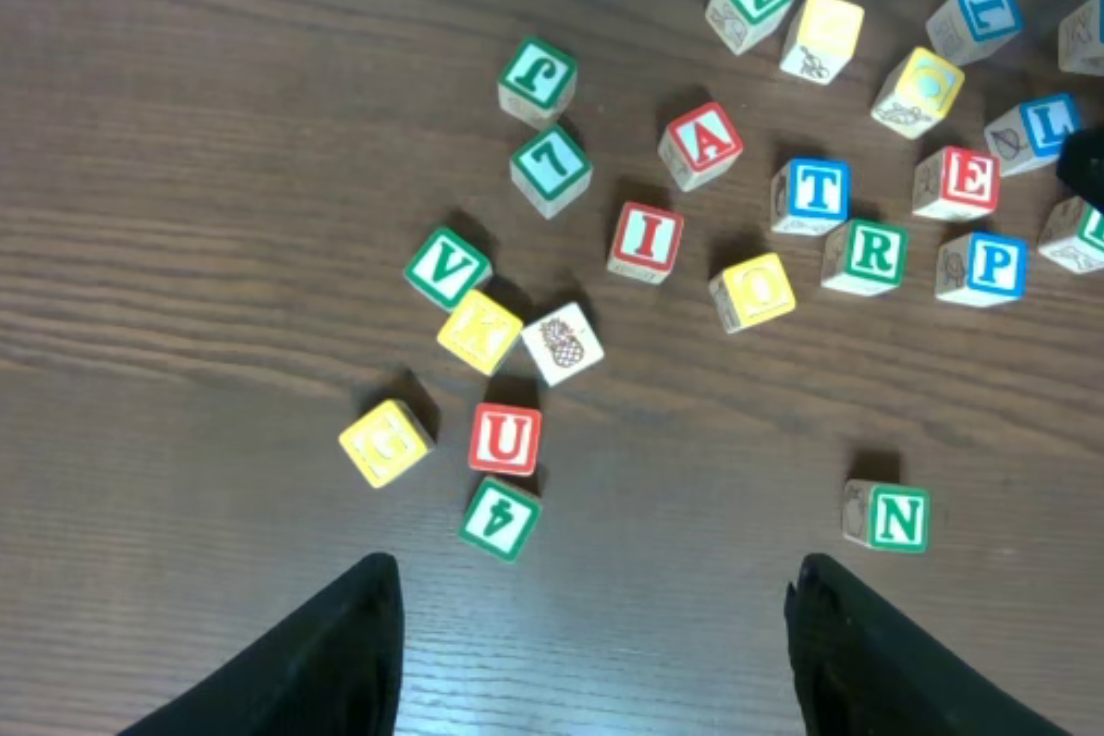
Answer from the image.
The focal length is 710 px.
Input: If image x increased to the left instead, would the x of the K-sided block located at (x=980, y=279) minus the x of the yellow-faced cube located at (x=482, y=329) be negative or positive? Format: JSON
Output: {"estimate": "negative"}
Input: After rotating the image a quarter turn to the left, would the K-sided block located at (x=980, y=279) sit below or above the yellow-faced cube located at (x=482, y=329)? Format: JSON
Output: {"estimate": "above"}
